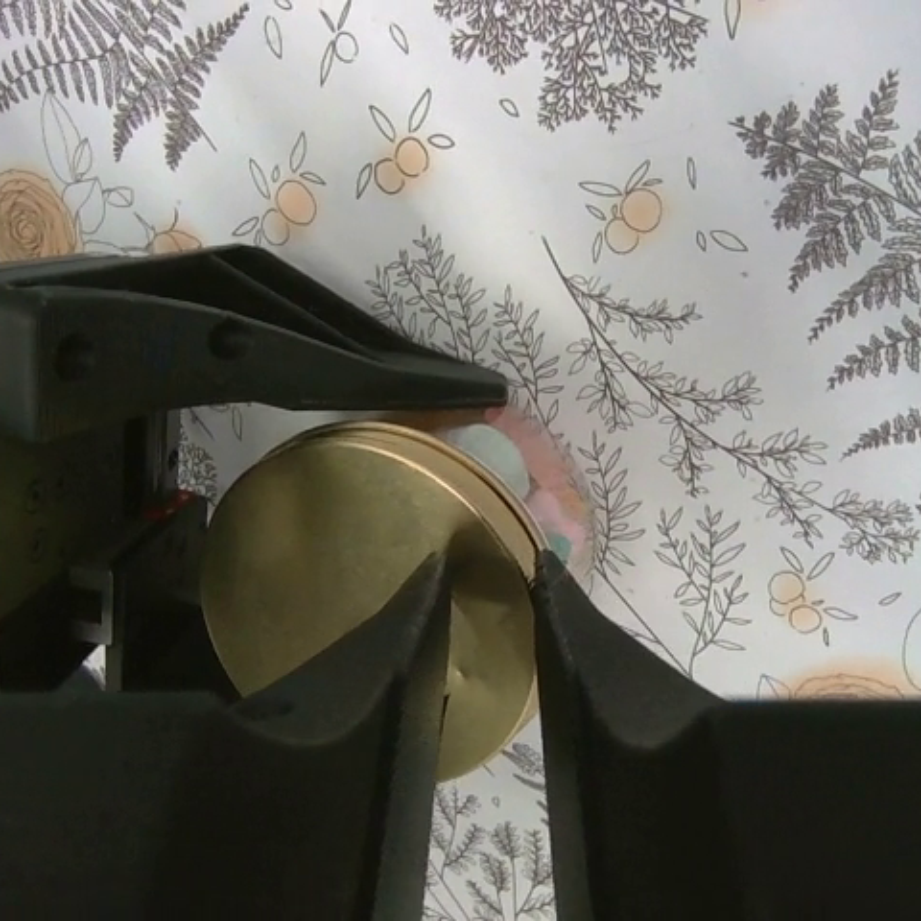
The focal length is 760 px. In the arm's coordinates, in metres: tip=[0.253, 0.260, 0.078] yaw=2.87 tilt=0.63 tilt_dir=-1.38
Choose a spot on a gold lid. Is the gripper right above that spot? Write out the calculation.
Gold lid: pixel (332, 519)
Where the gripper would land: (490, 565)
Offset right in the image ≈ -0.034 m
Offset up in the image ≈ 0.006 m
Image right, in the arm's axes = (cos(yaw), sin(yaw)) = (cos(2.87), sin(2.87)) = (-0.963, 0.268)
Image up, in the arm's axes = (-sin(yaw), cos(yaw)) = (-0.268, -0.963)
Move = offset right × image right + offset up × image up = -0.034 × (-0.963, 0.268) + 0.006 × (-0.268, -0.963) = (0.031, -0.015) m
Goal = tip + move = (0.253, 0.260) + (0.031, -0.015) = (0.284, 0.245) m
Length of the move = √(0.031² + (-0.015)²) = 0.034 m
Lined up (within 0.02 m)? 0.034 ≥ 0.02, so no
